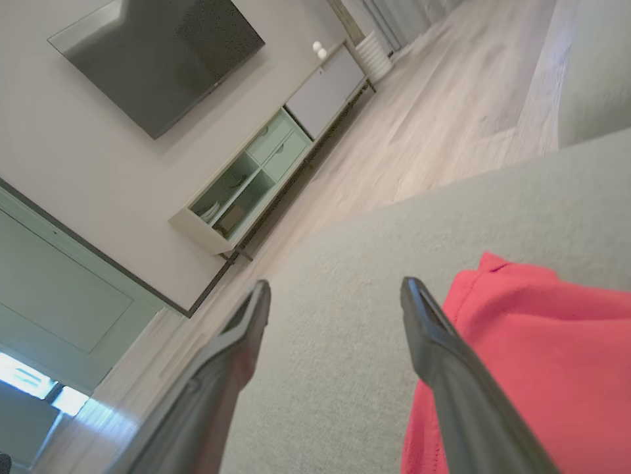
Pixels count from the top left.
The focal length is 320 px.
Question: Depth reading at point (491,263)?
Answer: 19.5cm

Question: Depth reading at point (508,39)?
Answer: 158.4cm

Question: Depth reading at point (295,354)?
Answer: 33.3cm

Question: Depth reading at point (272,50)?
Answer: 269.7cm

